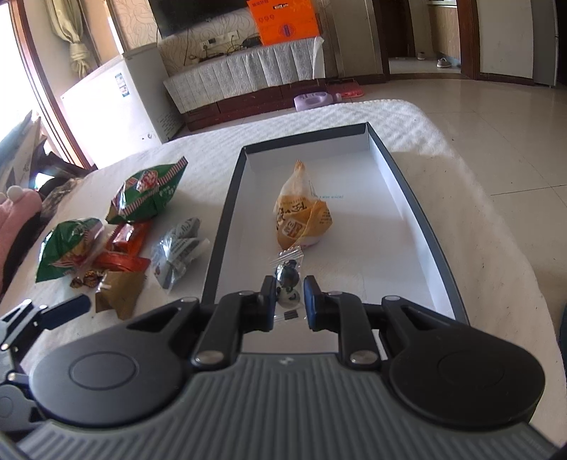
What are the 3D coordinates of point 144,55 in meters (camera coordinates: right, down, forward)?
(-1.159, -1.299, 1.566)

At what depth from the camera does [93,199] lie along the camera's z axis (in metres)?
0.483

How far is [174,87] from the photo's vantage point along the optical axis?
1.734 metres

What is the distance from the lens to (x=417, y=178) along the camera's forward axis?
27.8 centimetres

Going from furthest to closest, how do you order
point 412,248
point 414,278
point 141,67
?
point 141,67 → point 412,248 → point 414,278

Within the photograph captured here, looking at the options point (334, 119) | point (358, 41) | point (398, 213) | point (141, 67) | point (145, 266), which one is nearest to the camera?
point (398, 213)

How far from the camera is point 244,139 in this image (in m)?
0.470

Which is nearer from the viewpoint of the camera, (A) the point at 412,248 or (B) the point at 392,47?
(A) the point at 412,248

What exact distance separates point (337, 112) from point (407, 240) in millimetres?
327

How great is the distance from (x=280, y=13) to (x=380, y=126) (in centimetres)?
155.2

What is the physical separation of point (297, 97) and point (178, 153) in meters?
1.421

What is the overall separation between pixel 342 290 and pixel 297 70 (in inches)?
71.02

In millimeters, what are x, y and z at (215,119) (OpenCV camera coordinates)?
(-586, -785, 1963)

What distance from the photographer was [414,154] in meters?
0.311

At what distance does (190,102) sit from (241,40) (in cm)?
70.2

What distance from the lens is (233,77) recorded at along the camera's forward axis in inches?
66.75

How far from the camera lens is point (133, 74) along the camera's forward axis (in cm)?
147.7

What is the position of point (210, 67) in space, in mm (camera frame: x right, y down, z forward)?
(-572, -1094, 1632)

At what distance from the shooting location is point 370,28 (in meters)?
1.663

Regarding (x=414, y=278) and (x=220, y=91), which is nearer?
(x=414, y=278)

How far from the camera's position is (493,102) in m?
1.403

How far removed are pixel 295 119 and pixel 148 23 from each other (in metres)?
2.370

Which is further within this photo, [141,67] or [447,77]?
[447,77]
